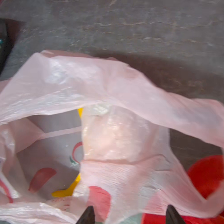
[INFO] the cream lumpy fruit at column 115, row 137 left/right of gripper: left
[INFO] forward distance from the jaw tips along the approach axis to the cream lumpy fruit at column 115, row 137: 4.1 inches
